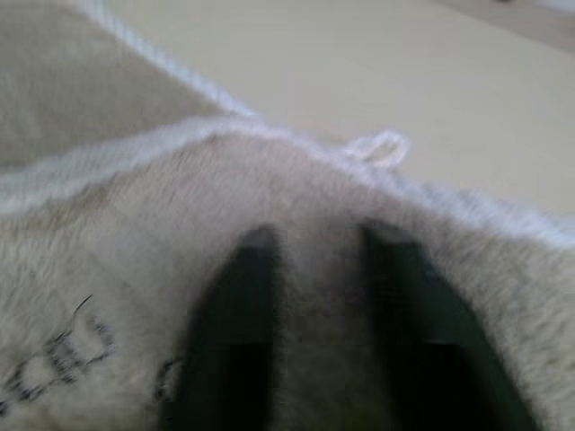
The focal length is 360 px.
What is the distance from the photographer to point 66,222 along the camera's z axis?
0.313ft

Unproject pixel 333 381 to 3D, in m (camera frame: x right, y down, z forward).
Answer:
(0.011, 0.037, 0.078)

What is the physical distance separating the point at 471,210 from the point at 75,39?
21.7 cm

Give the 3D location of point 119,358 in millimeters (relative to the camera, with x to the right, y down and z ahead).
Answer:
(-36, 32, 78)

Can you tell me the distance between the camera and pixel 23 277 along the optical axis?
9.4 cm

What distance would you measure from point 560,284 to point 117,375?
108 millimetres

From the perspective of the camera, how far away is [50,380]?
74 mm

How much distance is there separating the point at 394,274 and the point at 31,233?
0.321 ft

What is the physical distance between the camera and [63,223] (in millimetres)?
95

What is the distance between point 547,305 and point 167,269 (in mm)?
94

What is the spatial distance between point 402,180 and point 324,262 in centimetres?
4.4

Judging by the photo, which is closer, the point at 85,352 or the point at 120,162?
the point at 85,352

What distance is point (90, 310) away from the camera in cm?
8.4

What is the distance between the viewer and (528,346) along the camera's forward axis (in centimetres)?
7.9

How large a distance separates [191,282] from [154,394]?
0.088 ft

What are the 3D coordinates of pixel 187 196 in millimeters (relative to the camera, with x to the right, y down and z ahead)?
(-29, -6, 107)

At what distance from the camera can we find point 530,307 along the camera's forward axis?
0.084 m

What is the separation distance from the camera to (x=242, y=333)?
6.5cm

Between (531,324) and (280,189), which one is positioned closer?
(531,324)

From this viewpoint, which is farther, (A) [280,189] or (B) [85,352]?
(A) [280,189]

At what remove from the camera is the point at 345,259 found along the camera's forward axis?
97 millimetres
